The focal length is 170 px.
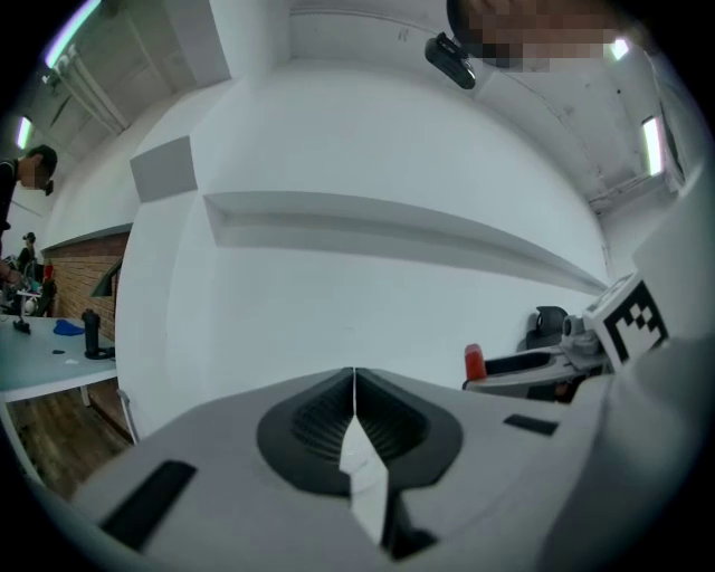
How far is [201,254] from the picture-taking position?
1.573 feet

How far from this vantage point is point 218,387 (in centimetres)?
49.3

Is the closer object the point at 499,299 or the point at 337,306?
the point at 337,306

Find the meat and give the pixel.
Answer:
(473,363)

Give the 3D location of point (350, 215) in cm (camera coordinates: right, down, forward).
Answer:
(-2.9, -27.8, 62.8)

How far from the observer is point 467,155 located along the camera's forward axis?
0.64m

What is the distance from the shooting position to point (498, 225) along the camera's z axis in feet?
1.96

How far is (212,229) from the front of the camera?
52.1 cm

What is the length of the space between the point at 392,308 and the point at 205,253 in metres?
0.75

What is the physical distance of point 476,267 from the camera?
0.71 metres

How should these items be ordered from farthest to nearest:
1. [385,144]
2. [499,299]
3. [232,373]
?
1. [499,299]
2. [385,144]
3. [232,373]

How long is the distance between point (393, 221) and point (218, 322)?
2.638 ft

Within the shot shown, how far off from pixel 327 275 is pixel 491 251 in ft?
2.72

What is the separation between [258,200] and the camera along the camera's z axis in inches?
20.26

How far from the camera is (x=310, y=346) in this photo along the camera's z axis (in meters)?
0.57

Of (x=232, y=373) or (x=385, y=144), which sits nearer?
(x=232, y=373)

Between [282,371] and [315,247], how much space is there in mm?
481

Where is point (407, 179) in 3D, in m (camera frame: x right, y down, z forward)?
(0.184, -0.397, 0.551)
